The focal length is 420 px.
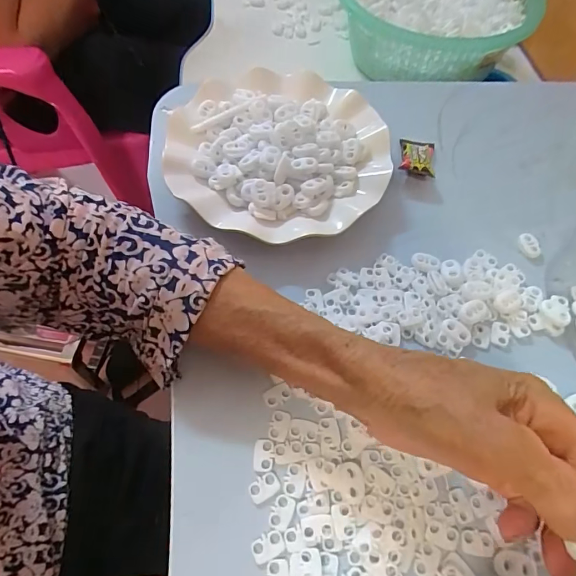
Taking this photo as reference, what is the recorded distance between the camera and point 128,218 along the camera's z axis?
261 millimetres

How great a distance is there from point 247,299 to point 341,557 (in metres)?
0.152

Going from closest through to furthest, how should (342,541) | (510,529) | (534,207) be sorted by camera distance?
(510,529) → (342,541) → (534,207)

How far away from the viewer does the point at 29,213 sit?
234 mm

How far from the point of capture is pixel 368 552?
0.227m

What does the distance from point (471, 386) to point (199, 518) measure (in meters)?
0.166

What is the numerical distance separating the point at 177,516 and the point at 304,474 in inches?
2.98

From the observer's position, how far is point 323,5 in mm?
672

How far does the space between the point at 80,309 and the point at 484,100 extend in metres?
0.421

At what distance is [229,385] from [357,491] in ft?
0.331

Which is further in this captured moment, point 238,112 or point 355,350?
point 238,112

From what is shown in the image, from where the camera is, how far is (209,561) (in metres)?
0.227

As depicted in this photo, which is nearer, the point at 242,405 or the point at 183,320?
the point at 183,320

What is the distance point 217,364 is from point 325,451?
0.088 meters

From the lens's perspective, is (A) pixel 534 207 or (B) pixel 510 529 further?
(A) pixel 534 207

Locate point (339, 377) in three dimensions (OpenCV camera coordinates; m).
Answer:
(0.026, 0.046, 0.212)

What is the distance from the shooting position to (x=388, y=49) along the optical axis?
19.14 inches

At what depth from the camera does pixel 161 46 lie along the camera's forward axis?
84.5 centimetres

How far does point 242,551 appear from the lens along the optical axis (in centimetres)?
22.9

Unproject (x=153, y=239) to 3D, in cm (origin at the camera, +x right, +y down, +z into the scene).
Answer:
(-8.2, -3.0, 25.4)

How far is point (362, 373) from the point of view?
7.97 inches

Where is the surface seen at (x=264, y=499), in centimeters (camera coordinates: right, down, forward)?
(-1.4, 12.3, 24.2)

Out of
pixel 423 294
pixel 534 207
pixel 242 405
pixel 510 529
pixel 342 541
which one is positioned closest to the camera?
pixel 510 529
